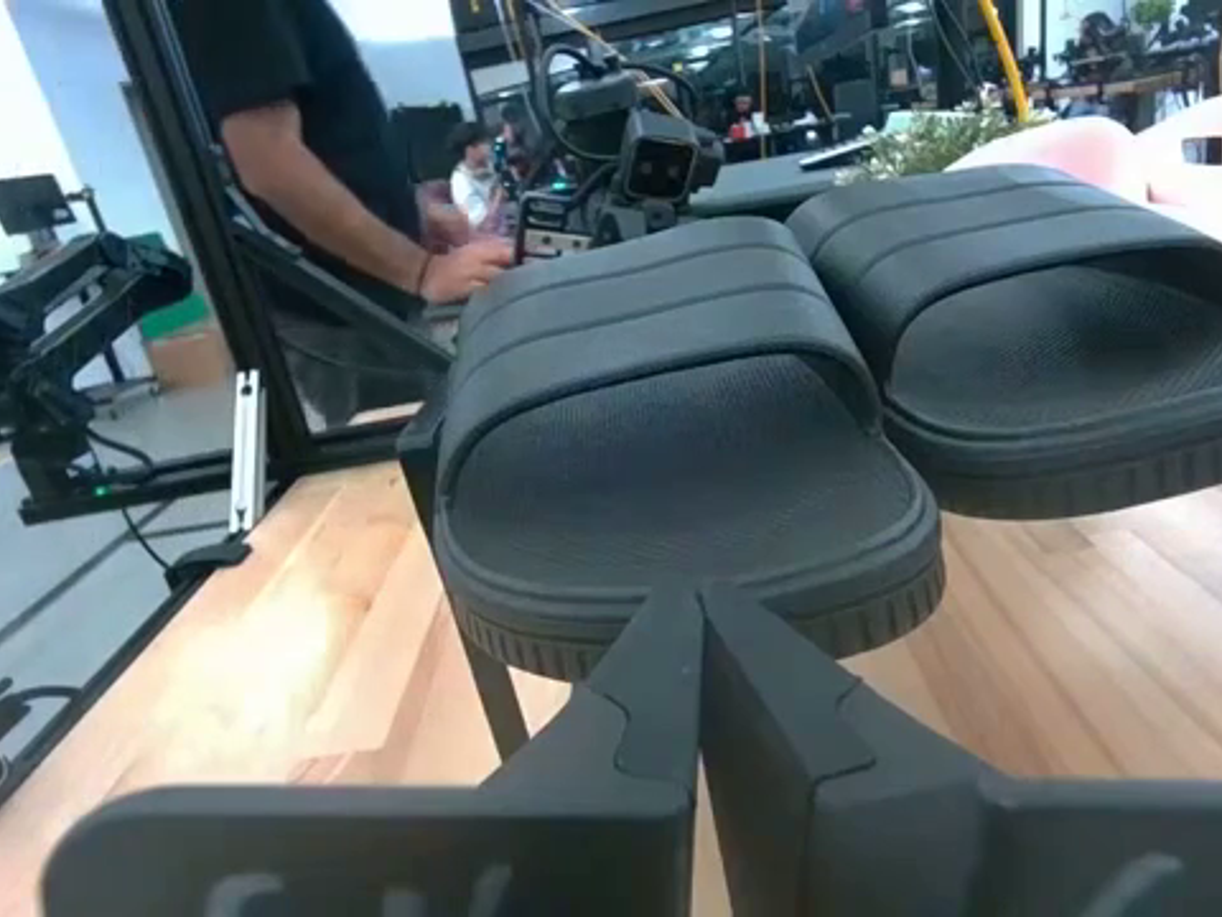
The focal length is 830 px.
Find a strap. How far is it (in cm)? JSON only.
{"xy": [571, 340], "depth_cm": 20.0}
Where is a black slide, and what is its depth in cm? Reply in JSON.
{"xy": [668, 454], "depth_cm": 18.1}
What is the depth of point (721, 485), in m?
0.172
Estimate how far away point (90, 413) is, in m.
0.836
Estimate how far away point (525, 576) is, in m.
0.160
